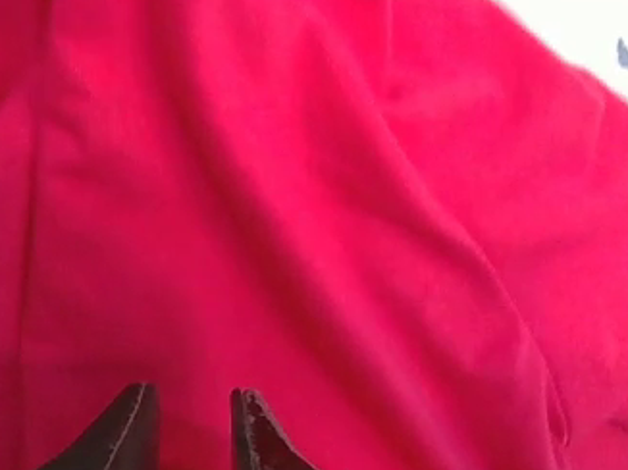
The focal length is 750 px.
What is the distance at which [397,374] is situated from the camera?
0.627 ft

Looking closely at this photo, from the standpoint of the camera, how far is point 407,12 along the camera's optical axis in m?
0.189

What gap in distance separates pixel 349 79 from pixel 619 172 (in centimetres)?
10.7

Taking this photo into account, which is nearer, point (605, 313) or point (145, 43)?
point (145, 43)

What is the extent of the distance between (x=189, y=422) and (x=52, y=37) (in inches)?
3.44

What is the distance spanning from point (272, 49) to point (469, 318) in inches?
3.53

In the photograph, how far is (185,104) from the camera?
14.9 cm

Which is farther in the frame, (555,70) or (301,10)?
(555,70)

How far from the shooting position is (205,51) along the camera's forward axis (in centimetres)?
14.6

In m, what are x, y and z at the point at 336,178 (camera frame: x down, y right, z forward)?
(-0.013, 0.005, 0.171)

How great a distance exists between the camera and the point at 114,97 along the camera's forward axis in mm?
144

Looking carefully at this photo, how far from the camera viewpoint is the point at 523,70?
8.07 inches

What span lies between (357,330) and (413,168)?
0.132 ft

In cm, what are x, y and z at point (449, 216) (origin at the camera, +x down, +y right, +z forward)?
(-0.4, 3.3, 18.8)

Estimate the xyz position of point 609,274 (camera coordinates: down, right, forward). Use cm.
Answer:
(1.2, 8.7, 23.1)

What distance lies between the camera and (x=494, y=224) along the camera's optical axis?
0.668 ft

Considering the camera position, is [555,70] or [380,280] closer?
[380,280]

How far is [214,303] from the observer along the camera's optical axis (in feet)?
0.551

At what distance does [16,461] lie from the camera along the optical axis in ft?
0.499

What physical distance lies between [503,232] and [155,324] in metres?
0.098

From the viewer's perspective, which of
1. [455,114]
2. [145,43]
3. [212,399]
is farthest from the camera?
[455,114]

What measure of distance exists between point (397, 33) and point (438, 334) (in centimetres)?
7.5

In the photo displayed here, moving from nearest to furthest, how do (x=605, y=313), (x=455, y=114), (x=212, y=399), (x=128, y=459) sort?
(x=128, y=459) → (x=212, y=399) → (x=455, y=114) → (x=605, y=313)
